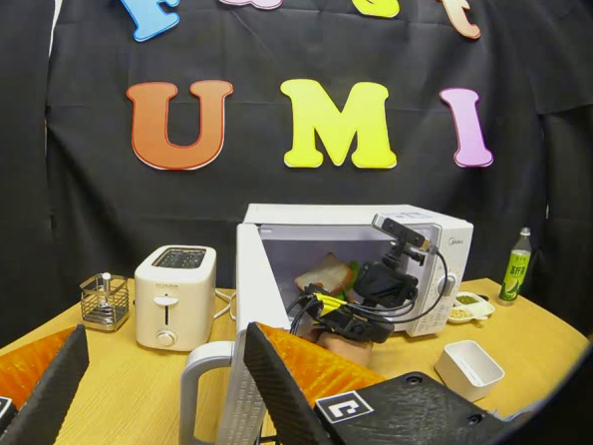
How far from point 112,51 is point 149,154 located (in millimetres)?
406

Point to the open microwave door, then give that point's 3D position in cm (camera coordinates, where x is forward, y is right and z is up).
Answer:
(257, 288), at (22.2, -2.5, -5.3)

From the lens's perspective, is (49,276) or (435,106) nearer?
(49,276)

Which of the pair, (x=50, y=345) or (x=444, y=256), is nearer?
(x=50, y=345)

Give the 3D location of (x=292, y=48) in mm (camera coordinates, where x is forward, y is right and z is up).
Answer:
(825, 31, 572)

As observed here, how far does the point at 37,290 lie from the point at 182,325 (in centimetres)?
59.0

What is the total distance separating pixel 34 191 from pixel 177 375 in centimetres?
69.2

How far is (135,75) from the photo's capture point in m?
0.744

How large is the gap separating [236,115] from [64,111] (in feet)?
1.707

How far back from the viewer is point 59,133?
689 mm

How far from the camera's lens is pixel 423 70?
0.886 meters

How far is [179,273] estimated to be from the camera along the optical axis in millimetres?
448

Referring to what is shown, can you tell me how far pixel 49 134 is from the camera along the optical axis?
2.237 ft

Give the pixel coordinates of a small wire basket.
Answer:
[105,302]

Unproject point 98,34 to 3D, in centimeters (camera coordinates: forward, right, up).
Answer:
(68.4, -56.1, 67.5)

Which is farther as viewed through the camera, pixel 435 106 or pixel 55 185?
pixel 435 106

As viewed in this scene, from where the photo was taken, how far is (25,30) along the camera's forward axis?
1.621 ft

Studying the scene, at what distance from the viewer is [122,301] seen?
515 mm

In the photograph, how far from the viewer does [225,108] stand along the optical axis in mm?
814
